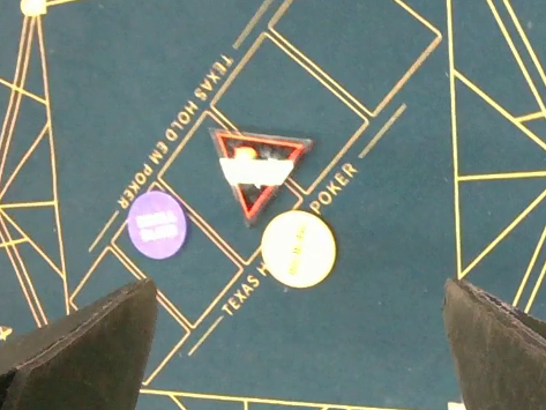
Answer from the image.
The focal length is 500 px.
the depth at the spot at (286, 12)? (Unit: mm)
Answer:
317
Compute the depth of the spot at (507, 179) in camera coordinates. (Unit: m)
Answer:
0.274
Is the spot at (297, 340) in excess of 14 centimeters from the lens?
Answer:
yes
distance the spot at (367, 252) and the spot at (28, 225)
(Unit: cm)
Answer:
26.8
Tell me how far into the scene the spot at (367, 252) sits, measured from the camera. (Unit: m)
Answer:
0.305
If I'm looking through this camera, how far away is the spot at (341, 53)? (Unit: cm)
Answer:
30.6
